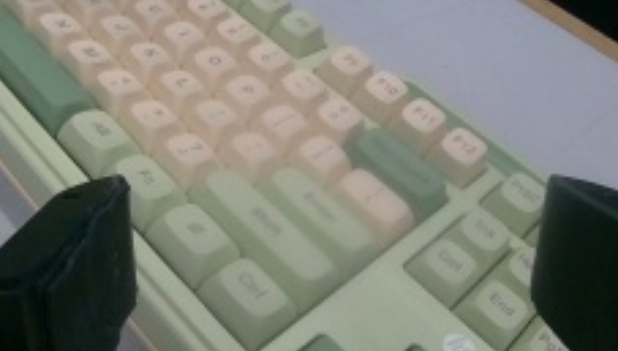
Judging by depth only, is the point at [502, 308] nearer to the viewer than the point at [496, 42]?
yes
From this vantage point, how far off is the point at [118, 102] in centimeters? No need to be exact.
19 cm
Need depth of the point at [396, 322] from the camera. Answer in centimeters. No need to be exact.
17 cm
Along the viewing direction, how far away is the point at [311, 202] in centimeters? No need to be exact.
18 cm
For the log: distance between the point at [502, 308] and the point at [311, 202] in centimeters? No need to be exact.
6 cm
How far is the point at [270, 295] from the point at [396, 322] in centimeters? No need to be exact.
4 cm
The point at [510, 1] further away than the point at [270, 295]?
yes
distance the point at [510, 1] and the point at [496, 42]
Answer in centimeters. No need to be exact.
8 cm
